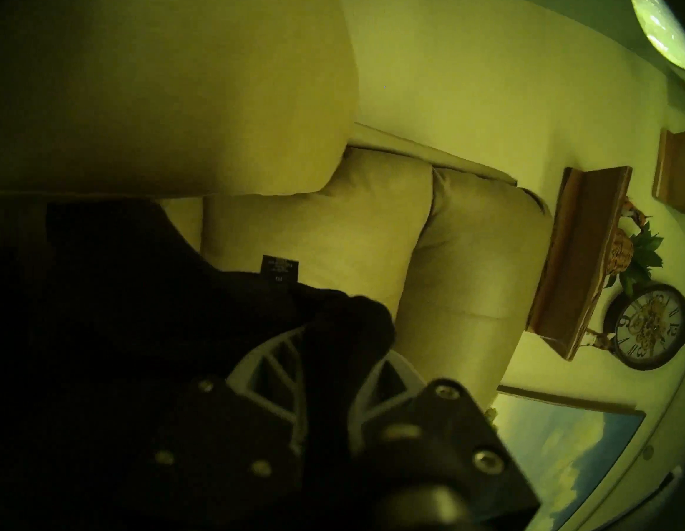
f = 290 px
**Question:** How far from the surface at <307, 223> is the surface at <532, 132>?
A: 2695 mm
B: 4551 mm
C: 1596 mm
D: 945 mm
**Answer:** D: 945 mm

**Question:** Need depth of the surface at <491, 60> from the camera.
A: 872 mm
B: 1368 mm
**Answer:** A: 872 mm

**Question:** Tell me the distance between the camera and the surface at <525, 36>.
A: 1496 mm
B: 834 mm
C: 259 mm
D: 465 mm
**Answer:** B: 834 mm

